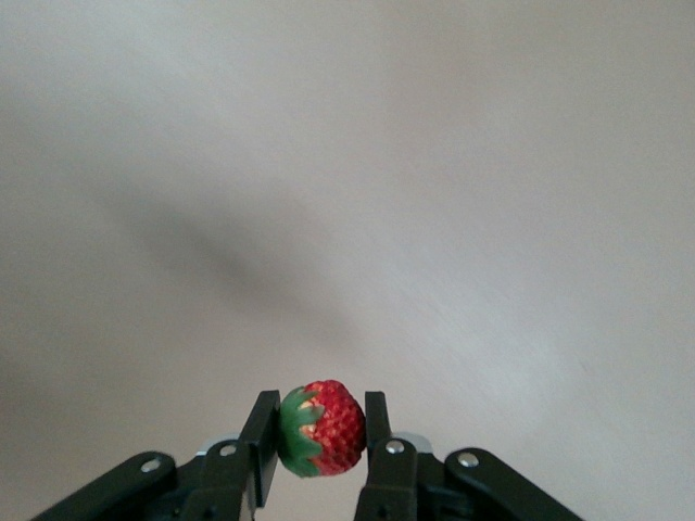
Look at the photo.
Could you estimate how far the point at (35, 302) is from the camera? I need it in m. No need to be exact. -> 0.31
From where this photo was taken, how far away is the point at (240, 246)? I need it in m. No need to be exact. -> 0.31
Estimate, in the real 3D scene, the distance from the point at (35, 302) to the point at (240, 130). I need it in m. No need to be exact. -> 0.20
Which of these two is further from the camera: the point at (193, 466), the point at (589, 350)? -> point at (589, 350)
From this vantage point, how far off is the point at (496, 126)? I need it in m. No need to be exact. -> 0.31
